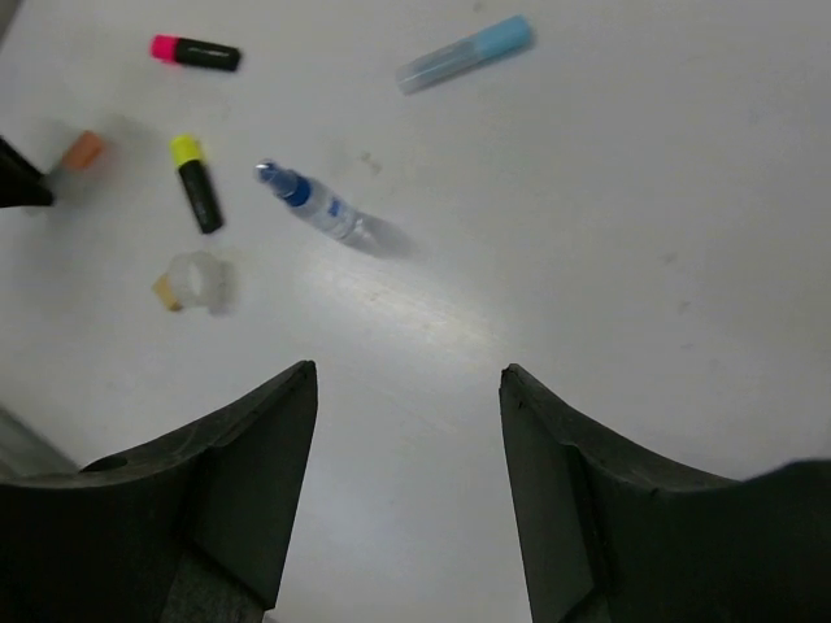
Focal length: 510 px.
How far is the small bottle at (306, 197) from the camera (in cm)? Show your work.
Actual span ≈ 2.9 cm
Edges: (295, 215), (318, 181)
Span in pixels = sqrt((318 - 295)^2 + (215 - 181)^2) = 41 px
Depth = focal length * actual span / span in pixels = 510 * 2.9 / 41 = 36.1 cm
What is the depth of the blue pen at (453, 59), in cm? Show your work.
Actual span ≈ 12.1 cm
Edges: (397, 83), (529, 27)
Span in pixels = sqrt((529 - 397)^2 + (83 - 27)^2) = 143 px
Depth = focal length * actual span / span in pixels = 510 * 12.1 / 143 = 43.2 cm
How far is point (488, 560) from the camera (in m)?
0.377
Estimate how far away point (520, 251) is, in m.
0.405
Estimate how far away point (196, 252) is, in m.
0.494
